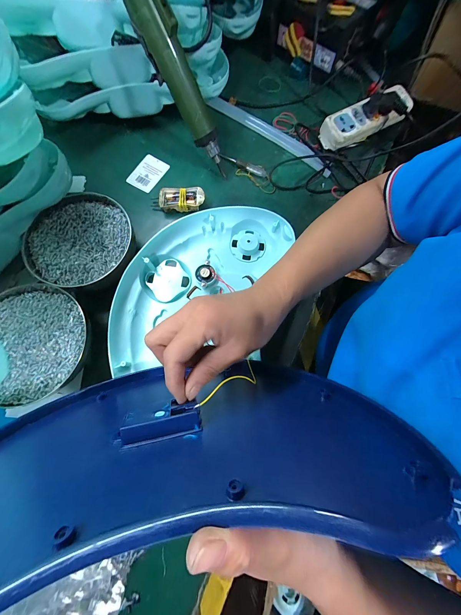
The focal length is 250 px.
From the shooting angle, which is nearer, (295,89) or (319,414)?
(319,414)

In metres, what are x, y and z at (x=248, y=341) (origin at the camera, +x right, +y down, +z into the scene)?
(0.015, 0.029, 0.210)

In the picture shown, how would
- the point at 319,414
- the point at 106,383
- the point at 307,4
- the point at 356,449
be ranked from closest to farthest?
the point at 356,449 < the point at 319,414 < the point at 106,383 < the point at 307,4

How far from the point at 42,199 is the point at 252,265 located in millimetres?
291

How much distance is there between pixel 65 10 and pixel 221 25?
21.1cm

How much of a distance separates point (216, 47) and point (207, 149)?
12.4cm

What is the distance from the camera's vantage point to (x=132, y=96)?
0.403 meters

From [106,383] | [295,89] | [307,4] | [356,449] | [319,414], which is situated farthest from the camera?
[295,89]

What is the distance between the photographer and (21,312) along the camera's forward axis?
0.315 metres

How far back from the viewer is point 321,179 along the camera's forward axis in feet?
1.437

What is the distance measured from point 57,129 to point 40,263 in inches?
9.58

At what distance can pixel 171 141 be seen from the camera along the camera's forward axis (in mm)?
450

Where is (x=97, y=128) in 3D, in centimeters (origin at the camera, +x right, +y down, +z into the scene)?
(-22.6, -30.2, 42.1)

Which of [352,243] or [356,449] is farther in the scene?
[352,243]

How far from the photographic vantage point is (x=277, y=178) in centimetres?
44.2

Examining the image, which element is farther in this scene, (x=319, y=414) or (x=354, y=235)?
(x=354, y=235)

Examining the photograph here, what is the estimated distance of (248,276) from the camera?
36.7 centimetres

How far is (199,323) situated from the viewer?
0.650ft

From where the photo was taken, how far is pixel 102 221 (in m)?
0.355

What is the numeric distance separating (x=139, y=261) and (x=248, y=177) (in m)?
0.251

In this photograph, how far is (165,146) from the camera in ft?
1.470

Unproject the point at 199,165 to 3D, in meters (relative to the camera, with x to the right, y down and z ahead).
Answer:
(-0.056, -0.257, 0.449)

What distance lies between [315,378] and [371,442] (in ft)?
0.272
